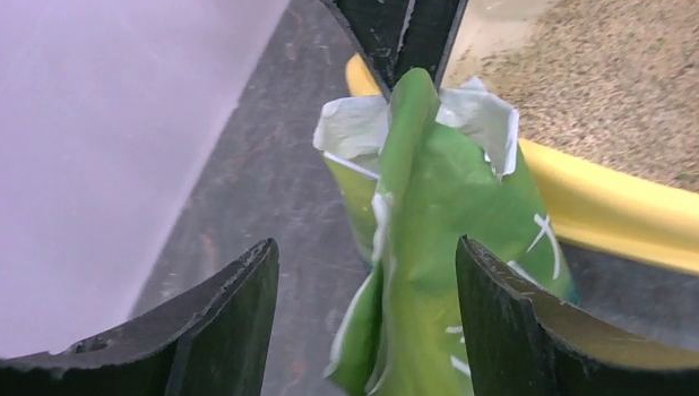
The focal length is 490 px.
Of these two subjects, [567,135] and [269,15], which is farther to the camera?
[269,15]

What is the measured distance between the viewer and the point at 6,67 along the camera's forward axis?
485mm

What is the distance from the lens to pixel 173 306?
3.85 inches

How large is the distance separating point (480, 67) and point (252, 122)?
11.85 inches

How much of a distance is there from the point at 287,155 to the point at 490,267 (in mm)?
488

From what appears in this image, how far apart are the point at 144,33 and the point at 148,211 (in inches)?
8.44

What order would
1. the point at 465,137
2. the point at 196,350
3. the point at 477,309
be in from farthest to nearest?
the point at 465,137 → the point at 477,309 → the point at 196,350

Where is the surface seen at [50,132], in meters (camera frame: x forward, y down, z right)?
(0.525, -0.069, -0.314)

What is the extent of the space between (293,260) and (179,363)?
451 millimetres

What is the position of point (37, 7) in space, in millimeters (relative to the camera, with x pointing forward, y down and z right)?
(492, -189, -308)

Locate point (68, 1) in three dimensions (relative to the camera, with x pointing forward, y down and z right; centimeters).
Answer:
(51.1, -20.3, -28.9)

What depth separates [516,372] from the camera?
0.088m

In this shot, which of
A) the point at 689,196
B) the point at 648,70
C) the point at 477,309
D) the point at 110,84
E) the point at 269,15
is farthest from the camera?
the point at 269,15

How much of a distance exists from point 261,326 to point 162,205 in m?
0.553

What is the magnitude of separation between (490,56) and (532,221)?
1.078ft

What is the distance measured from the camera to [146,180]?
0.615 m

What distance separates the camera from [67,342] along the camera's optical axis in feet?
1.920

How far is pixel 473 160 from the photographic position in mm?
196

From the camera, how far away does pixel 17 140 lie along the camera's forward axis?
0.505 metres

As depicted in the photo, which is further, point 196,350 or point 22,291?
point 22,291

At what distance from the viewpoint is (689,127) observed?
37.1cm

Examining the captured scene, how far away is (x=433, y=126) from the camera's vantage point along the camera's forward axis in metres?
0.196

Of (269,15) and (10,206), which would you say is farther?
(269,15)
